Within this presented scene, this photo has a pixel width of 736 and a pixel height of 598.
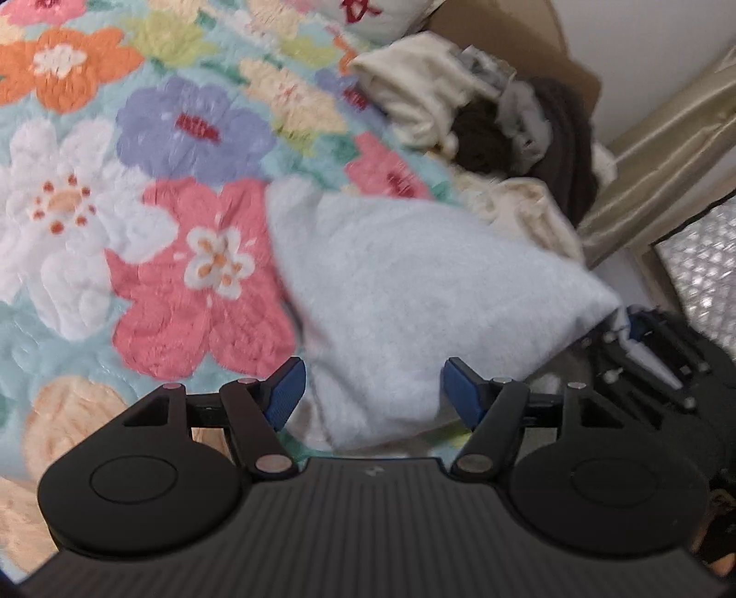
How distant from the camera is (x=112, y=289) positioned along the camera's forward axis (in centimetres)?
15.3

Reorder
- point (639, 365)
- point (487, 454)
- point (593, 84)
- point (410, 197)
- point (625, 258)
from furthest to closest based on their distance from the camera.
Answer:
point (625, 258), point (593, 84), point (410, 197), point (639, 365), point (487, 454)

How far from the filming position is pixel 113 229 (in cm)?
16.7

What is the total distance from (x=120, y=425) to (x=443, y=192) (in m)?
0.50

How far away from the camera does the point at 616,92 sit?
0.87 meters

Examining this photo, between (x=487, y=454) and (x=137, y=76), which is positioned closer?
(x=487, y=454)

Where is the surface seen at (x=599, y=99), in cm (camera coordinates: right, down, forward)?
(78.2, -63.9, 85.6)

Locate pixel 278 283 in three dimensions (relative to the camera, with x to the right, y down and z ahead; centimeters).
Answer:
(-6.5, -0.2, 23.1)

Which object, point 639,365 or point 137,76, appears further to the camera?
point 137,76

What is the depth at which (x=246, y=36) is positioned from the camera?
0.39 metres

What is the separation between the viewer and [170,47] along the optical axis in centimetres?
27.9

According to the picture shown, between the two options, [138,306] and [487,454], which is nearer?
[487,454]

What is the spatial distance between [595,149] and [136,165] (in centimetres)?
94.7

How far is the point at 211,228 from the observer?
0.21 meters

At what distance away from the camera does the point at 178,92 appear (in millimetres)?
253

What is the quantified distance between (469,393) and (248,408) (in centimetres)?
7.1

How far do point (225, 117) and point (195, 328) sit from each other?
221mm

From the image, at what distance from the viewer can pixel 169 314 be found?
17.1 cm

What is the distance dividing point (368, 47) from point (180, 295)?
0.77 metres

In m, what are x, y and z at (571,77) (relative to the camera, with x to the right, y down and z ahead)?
(0.639, -0.665, 0.810)

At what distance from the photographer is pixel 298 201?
0.778ft

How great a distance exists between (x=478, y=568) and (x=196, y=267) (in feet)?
0.69

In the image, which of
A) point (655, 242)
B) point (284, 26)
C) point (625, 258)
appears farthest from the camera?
point (625, 258)
